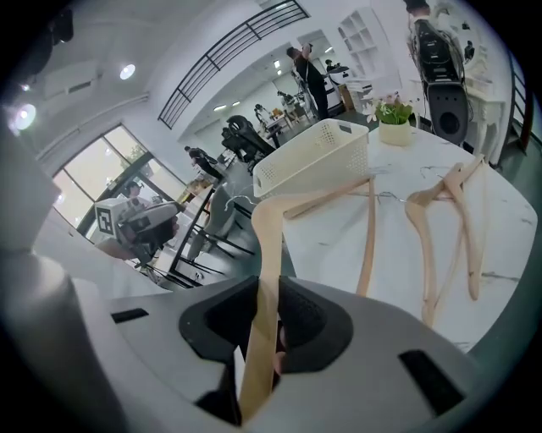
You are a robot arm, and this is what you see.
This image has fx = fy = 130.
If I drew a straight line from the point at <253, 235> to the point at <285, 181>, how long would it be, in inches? About 56.3 inches, straight-line.
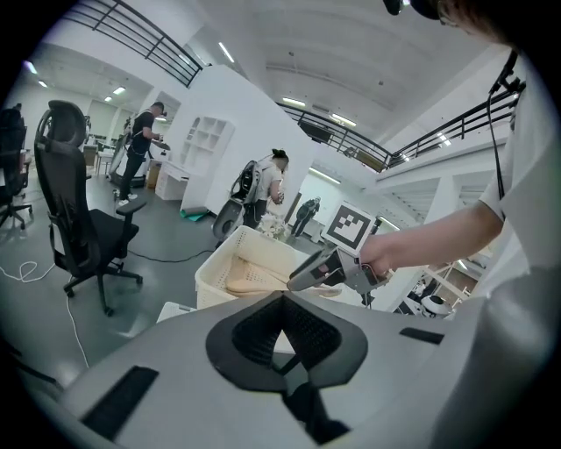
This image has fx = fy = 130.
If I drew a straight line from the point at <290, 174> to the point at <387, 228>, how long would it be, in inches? About 196.5 inches, straight-line.
